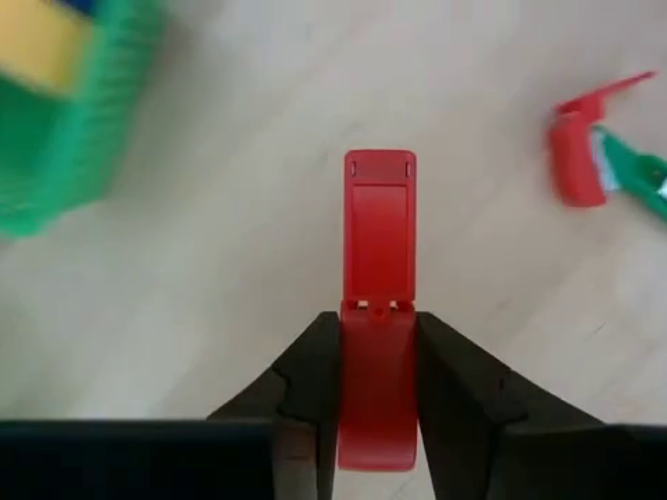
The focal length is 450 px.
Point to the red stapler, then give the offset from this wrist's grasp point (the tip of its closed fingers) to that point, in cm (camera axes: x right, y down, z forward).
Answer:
(378, 279), offset (0.0, -1.4, -1.1)

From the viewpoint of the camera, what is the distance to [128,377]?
197mm

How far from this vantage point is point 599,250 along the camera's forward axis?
0.651 feet

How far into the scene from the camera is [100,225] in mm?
193

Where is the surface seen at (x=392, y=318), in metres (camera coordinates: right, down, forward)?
(0.013, 0.015, 0.096)

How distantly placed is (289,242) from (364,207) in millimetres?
101

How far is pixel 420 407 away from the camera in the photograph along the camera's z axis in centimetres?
8.9

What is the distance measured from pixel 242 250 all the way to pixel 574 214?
0.481 ft

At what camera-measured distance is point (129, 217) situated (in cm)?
19.3

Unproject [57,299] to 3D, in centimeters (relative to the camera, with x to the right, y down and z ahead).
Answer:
(-12.1, 2.2, 19.5)

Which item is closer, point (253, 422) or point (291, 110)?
point (253, 422)

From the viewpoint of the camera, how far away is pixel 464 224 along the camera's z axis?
0.197 meters

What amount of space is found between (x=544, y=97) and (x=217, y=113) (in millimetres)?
141

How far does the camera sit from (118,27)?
0.495 feet

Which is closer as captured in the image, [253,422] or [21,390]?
[253,422]

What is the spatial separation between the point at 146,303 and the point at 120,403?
0.154ft

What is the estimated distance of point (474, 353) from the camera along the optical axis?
81 mm
